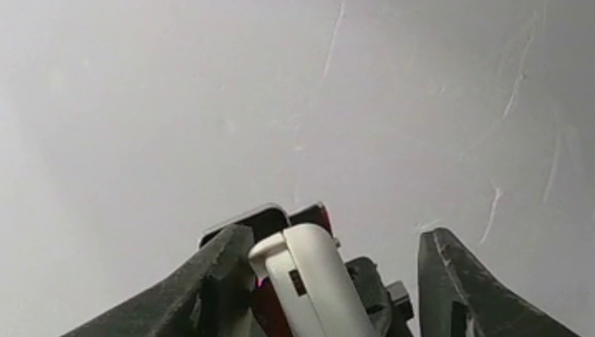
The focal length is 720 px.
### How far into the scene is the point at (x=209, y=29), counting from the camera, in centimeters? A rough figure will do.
It's 69 centimeters away.

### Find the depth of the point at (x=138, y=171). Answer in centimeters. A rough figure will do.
Approximately 68 centimeters.

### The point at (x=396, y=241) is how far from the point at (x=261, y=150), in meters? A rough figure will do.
Around 0.16 meters.

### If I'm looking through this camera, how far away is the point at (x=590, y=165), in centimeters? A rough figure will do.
Roughly 71 centimeters.

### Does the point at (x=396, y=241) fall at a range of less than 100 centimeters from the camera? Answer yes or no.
yes

